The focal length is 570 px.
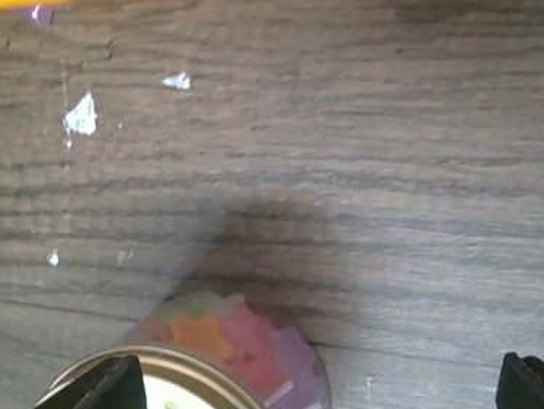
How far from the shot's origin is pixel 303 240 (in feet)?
0.655

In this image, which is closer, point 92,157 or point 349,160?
point 349,160

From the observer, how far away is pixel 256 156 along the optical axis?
0.654 ft

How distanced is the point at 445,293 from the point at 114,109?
0.445ft

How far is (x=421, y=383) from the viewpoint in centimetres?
19.6

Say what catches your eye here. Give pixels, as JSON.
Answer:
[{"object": "clear jar", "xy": [242, 370]}]

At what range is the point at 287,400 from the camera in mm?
172

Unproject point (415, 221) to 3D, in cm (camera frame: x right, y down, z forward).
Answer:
(4.8, 0.6, 18.6)

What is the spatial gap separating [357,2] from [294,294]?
0.102 m

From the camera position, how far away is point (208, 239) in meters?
0.211

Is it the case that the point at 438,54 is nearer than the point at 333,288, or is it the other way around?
the point at 438,54

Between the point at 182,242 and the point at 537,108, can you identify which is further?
the point at 182,242

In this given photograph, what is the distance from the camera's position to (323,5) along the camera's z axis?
0.182 metres

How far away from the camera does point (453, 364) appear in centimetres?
19.1

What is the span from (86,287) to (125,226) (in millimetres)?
33

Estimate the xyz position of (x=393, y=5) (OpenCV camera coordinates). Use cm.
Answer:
(3.8, -6.3, 17.5)

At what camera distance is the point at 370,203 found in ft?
0.622

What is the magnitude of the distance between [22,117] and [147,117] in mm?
55
